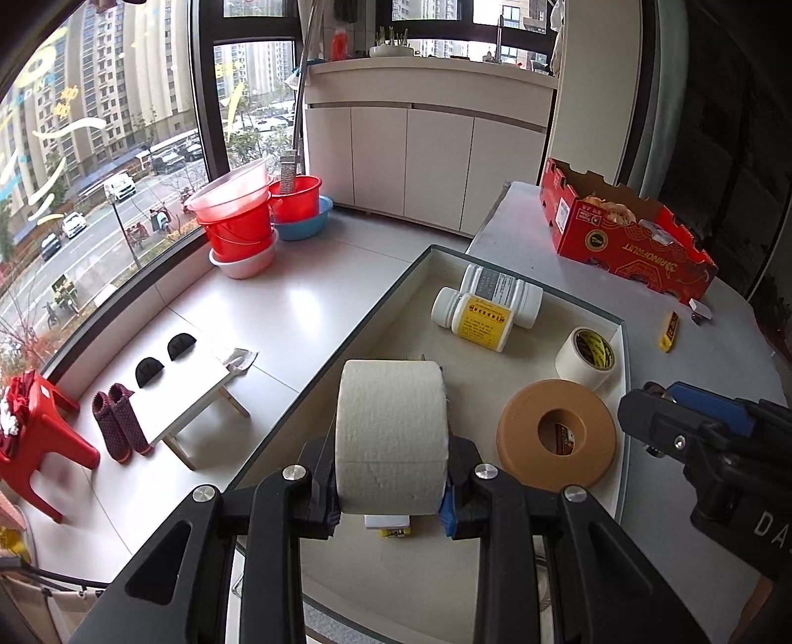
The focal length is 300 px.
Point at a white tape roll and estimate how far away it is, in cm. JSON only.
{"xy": [391, 421], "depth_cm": 7.8}
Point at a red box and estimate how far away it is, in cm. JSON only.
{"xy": [633, 260], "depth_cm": 31.3}
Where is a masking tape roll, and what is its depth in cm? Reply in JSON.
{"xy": [545, 407], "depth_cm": 17.5}
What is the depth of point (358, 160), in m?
1.288
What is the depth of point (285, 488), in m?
0.070
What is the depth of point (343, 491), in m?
0.074
